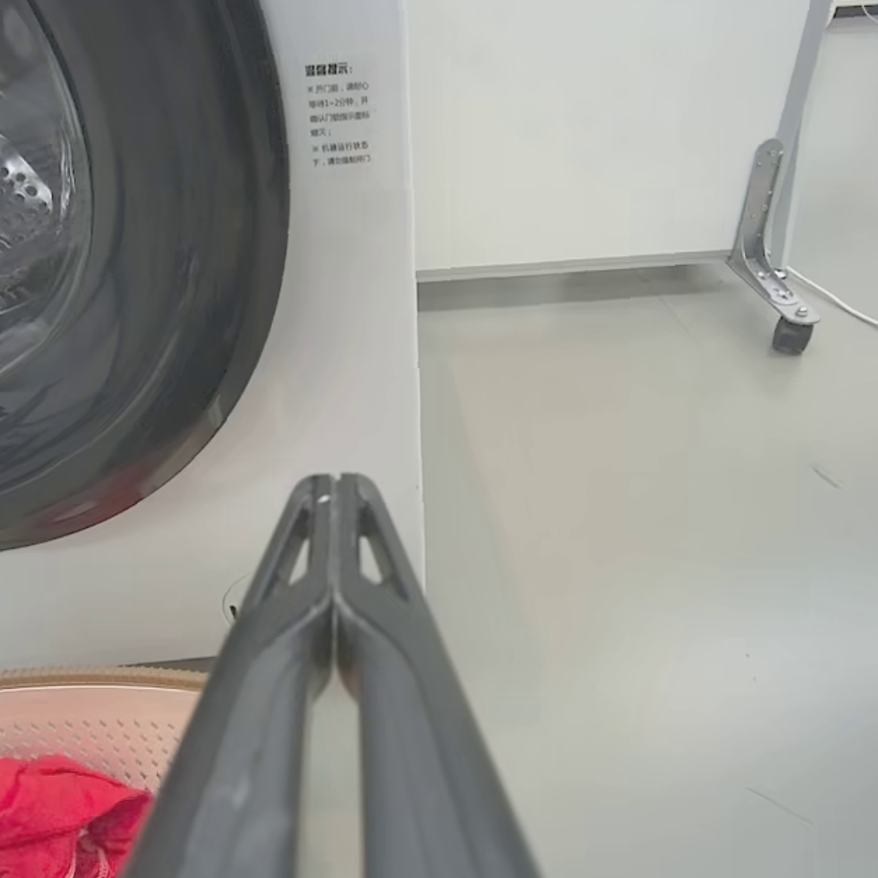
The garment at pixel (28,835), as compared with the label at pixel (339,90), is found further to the left in the image.
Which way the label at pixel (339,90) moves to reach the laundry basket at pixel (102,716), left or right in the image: left.
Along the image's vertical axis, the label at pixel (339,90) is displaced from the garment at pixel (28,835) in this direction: up.
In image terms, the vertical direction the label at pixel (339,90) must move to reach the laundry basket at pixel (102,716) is down.
